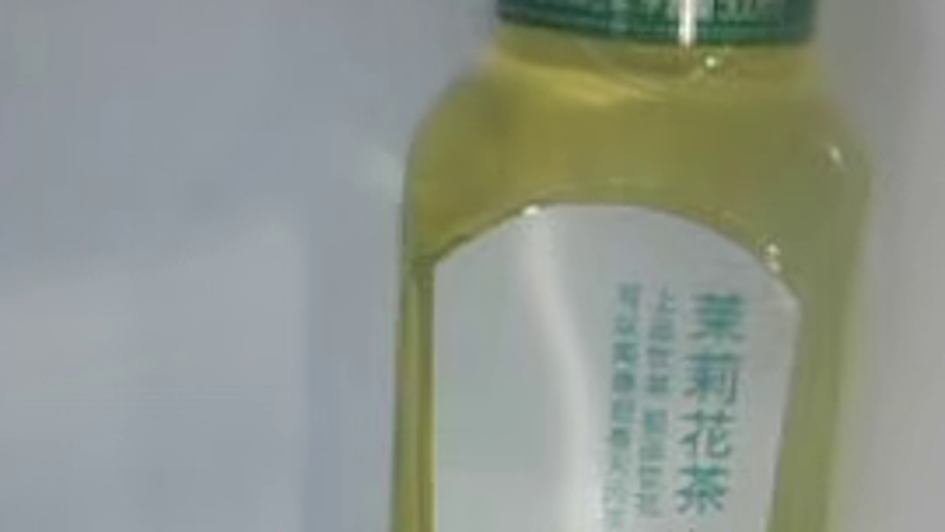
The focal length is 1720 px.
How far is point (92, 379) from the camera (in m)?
0.276
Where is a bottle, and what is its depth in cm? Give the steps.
Position in the image: (638, 190)
Edge pixels: (403, 317), (842, 354)
Apparent size = √((842 - 403)² + (354 - 317)²) = 441 px
Actual size ≈ 5.4 cm
Depth = focal length · actual size / apparent size = 1720 · 5.4 / 441 = 21.1 cm
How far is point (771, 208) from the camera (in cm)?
20.3
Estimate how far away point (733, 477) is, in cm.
21.0
